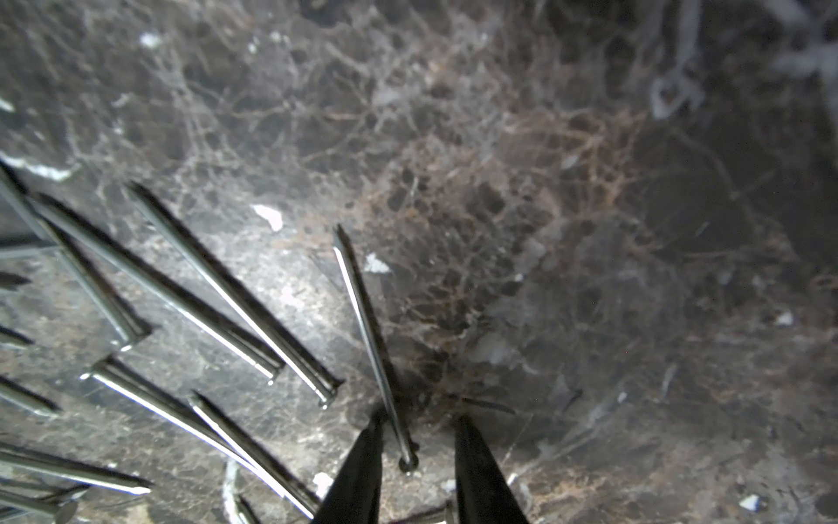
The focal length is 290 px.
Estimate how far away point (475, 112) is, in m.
0.065
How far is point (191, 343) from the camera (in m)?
0.087
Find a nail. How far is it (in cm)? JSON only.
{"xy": [408, 461], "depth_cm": 9.8}
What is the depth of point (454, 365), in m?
0.087
